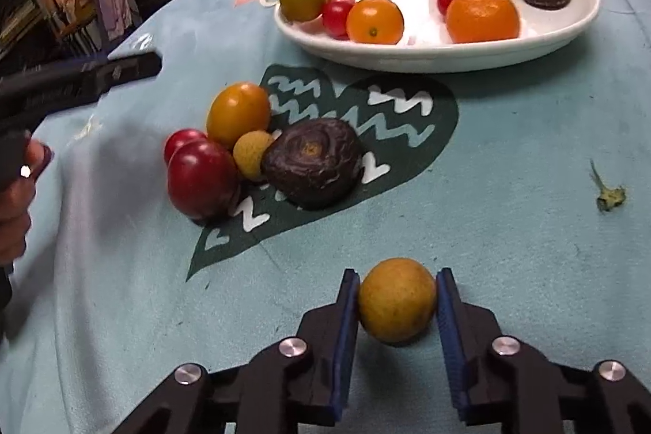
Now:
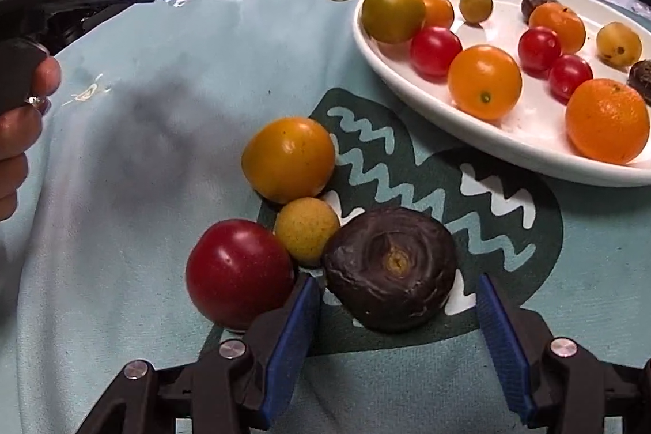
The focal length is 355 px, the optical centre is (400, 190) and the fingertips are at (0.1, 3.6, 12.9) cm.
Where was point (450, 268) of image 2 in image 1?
[350, 142]
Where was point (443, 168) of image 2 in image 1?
[355, 93]
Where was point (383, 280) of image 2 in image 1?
[302, 162]
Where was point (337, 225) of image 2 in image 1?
[270, 142]
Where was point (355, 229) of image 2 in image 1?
[280, 139]
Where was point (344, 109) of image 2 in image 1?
[280, 76]
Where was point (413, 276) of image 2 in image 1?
[323, 154]
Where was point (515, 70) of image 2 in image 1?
[393, 6]
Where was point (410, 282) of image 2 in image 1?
[321, 158]
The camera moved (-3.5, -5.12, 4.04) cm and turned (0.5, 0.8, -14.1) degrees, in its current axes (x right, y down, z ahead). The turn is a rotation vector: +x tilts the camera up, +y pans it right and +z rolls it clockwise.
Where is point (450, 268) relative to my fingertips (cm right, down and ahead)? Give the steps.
Match in image 1: (350, 142)
Lens distortion: small
Without the rotation = (350, 142) rotated by (-0.5, -0.8, 14.1) degrees = (358, 134)
Shift in y = 134 - 268 = -134 px
Pixels from centre = 134 - 190 = -56 px
Depth = (focal length * move down - pixels from centre * move ahead) / shift = (355 * (-5.12) - (-56) * 4.04) / (-134) = (-1817.6 - (-226.24)) / (-134) = -1591.36 / (-134) = 11.9 cm
Right of the camera = (x - centre x) * depth / focal length = (450 - 400) * 11.9 / 355 = 1.7 cm
Down from the camera = (y - centre y) * depth / focal length = (268 - 190) * 11.9 / 355 = 2.6 cm
Offset = (right, down, depth) - fingertips = (1.7, 2.6, 11.9) - (0.1, 3.6, 12.9) = (1.6, -1.0, -1.0) cm
Would closing now pinch that exact spot? maybe
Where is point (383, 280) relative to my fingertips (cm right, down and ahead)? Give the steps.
Match in image 1: (302, 162)
Lens distortion: small
Without the rotation = (302, 162) rotated by (-0.5, -0.8, 14.1) degrees = (306, 141)
Shift in y = 141 - 280 = -139 px
Pixels from centre = 141 - 190 = -49 px
Depth = (focal length * move down - pixels from centre * move ahead) / shift = (355 * (-5.12) - (-49) * 4.04) / (-139) = (-1817.6 - (-197.96)) / (-139) = -1619.64 / (-139) = 11.7 cm
Right of the camera = (x - centre x) * depth / focal length = (383 - 400) * 11.7 / 355 = -0.6 cm
Down from the camera = (y - centre y) * depth / focal length = (280 - 190) * 11.7 / 355 = 3.0 cm
Offset = (right, down, depth) - fingertips = (-0.6, 3.0, 11.7) - (0.1, 3.6, 12.9) = (-0.7, -0.6, -1.2) cm
Would closing now pinch that exact spot? yes
